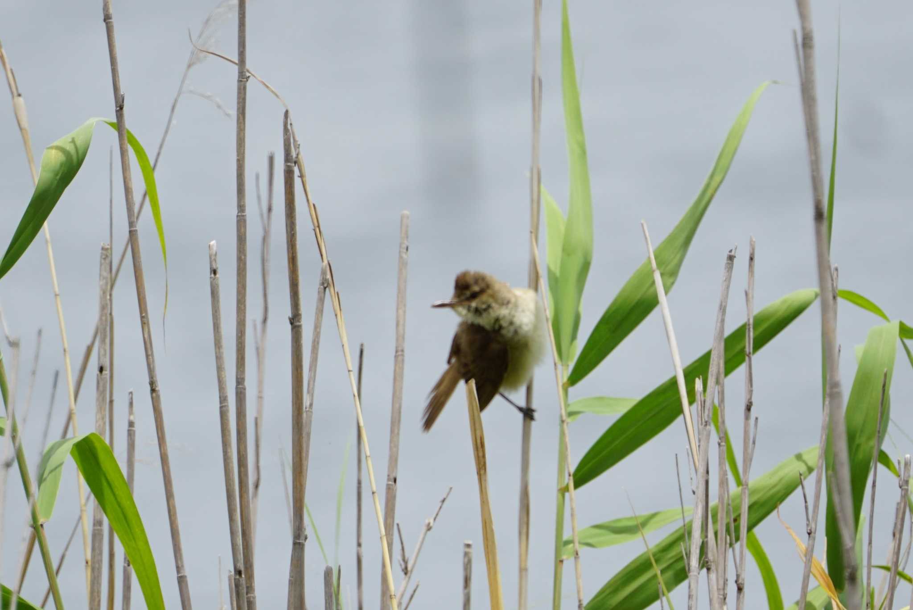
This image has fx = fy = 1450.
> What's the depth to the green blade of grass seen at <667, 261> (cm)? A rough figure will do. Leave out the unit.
86
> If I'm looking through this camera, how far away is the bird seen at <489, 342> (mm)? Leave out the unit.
1076
